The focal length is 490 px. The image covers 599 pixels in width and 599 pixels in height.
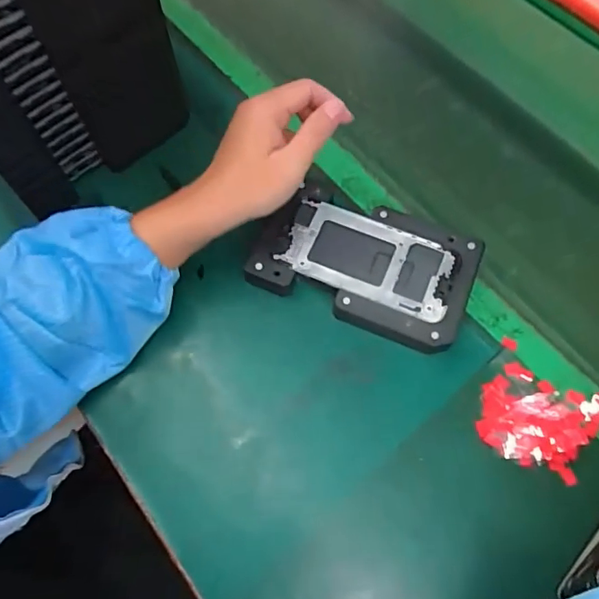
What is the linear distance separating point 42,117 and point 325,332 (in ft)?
0.976

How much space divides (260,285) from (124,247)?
4.86 inches

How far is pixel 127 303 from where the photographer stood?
1.216 feet

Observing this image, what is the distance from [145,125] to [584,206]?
450 mm

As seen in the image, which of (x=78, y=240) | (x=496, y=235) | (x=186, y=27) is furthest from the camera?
(x=186, y=27)

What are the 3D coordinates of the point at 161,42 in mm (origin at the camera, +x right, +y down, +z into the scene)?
(-120, -224, 431)

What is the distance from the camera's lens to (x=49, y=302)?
14.19 inches

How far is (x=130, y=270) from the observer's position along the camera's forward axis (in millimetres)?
364

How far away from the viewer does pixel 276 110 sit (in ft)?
1.213

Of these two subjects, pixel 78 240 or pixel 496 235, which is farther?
pixel 496 235

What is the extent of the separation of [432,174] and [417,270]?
143 millimetres

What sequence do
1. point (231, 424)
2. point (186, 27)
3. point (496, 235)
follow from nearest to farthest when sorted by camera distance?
point (231, 424) → point (496, 235) → point (186, 27)

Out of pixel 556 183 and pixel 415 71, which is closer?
pixel 556 183

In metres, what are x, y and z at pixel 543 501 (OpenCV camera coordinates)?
(0.188, 0.156, 0.381)

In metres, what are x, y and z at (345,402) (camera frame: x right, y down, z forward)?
(0.039, 0.087, 0.417)

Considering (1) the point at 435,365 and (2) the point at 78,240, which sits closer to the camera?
(2) the point at 78,240

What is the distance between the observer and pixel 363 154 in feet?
1.738

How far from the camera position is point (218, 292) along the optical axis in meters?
0.453

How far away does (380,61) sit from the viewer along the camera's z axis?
60.7 cm

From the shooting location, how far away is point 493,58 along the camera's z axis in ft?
2.074

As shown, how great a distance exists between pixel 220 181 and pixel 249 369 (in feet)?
0.536

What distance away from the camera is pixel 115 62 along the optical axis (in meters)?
0.422

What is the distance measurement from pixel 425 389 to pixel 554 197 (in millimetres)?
251
